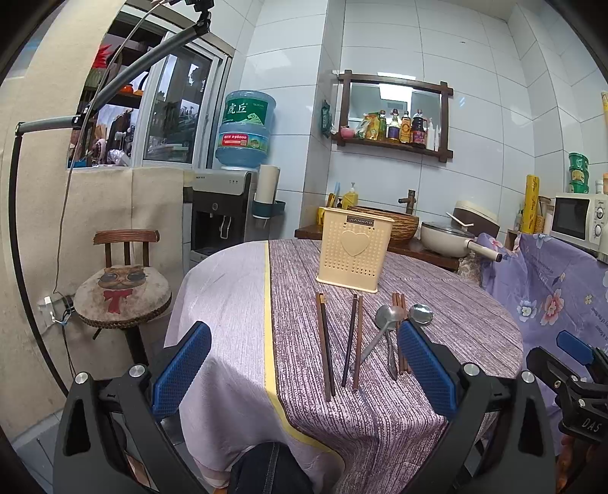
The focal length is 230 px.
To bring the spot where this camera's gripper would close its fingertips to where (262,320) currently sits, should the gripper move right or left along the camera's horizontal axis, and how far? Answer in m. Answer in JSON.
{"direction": "left", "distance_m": 0.061}

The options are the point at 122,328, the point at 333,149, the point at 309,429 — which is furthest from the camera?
the point at 333,149

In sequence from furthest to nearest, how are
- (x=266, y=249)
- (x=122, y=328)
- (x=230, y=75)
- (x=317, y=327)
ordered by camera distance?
1. (x=230, y=75)
2. (x=266, y=249)
3. (x=122, y=328)
4. (x=317, y=327)

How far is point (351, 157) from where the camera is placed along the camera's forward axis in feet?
4.499

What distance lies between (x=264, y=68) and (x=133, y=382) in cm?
150.7

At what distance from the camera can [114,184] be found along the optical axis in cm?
62.5

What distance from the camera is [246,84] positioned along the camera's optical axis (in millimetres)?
1090

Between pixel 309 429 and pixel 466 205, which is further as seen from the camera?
pixel 466 205

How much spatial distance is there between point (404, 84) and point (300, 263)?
54.14 inches

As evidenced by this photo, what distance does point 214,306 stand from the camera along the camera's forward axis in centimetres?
33.1

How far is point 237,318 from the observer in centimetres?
31.4

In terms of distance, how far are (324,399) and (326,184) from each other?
1.392 m

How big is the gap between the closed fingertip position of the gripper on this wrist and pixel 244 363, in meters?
0.143

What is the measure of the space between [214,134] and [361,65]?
110.4 cm

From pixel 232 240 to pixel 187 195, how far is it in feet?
1.107

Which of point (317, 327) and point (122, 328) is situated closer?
point (317, 327)

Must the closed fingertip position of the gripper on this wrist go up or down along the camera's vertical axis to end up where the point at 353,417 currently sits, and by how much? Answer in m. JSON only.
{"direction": "down", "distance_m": 0.113}

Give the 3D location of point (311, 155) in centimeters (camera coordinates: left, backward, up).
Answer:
(-3.4, -112.4, 51.3)

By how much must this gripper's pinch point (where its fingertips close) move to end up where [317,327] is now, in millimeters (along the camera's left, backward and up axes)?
(-18, -190, -68)

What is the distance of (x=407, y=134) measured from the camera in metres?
1.145

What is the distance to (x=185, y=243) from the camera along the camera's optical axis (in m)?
1.074

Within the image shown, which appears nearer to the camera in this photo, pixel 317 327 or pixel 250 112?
pixel 317 327

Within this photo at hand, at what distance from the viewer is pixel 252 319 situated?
1.046ft

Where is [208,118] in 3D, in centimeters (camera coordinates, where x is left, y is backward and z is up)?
(51.4, -101.9, 73.1)

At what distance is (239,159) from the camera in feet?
3.210

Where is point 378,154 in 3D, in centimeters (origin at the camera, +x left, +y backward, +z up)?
(-45.9, -131.1, 62.8)

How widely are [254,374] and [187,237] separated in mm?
1036
